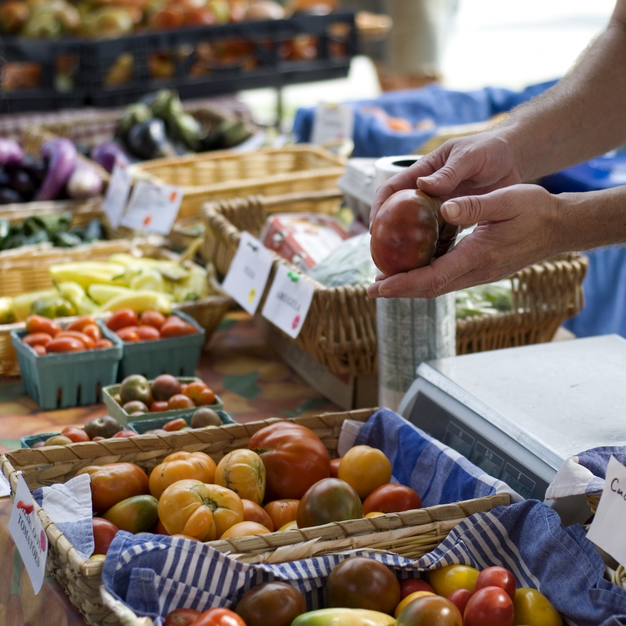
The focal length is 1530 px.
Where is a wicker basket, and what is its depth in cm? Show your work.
Location: (355, 310)
Edge pixels: (205, 254), (573, 315)
Apparent size = sqrt((573 - 205)^2 + (315 - 254)^2) = 373 px
Physical size ≈ 43.4 cm
Distance from the camera = focal length * physical size / apparent size = 1530 * 43.4 / 373 = 178.0 cm
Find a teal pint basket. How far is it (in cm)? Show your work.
Location: (67, 372)
Edge pixels: (21, 375), (117, 370)
Apparent size = sqrt((117 - 21)^2 + (375 - 370)^2) = 96 px
Physical size ≈ 11.1 cm
Distance from the camera = focal length * physical size / apparent size = 1530 * 11.1 / 96 = 176.9 cm
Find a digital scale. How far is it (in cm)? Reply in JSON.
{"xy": [563, 406], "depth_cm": 146.5}
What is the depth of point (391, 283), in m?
1.345
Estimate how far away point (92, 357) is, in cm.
174.9
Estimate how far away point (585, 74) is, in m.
1.625
